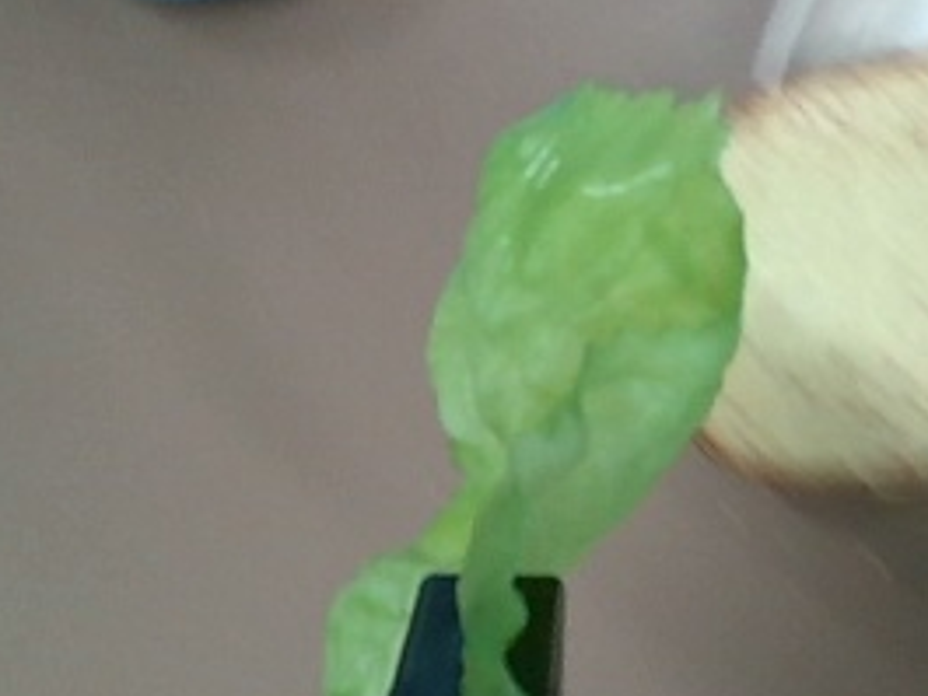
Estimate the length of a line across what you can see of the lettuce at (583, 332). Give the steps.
Physical size: about 7.1 cm
Edges: (462, 688), (666, 92)
Size in pixels = sqrt((666 - 462)^2 + (688 - 92)^2) = 630 px
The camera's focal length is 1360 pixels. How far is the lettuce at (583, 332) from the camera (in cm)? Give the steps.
Depth = focal length * physical size / size in pixels = 1360 * 7.1 / 630 = 15.3 cm
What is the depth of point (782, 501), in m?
0.400
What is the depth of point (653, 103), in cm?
16.5
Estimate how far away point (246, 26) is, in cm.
47.0
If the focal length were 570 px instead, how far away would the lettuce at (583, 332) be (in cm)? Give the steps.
Depth = focal length * physical size / size in pixels = 570 * 7.1 / 630 = 6.4 cm
